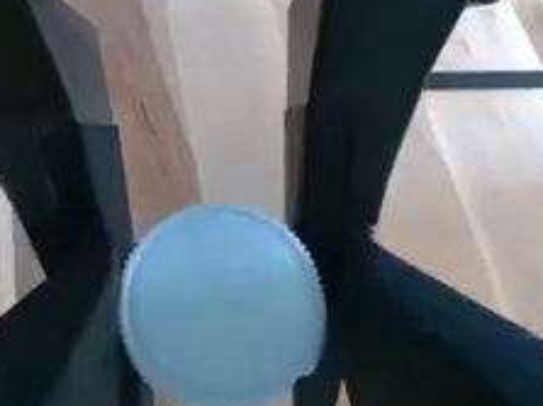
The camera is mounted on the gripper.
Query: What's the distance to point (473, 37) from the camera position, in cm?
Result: Estimated at 47.9 centimeters.
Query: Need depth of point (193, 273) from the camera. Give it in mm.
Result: I'd say 99 millimeters.
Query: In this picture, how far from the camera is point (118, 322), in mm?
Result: Approximately 94 millimeters.
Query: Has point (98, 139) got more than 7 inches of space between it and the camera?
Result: no
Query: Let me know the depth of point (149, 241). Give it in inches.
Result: Point (149, 241) sits about 3.9 inches away.
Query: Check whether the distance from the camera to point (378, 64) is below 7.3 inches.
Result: yes
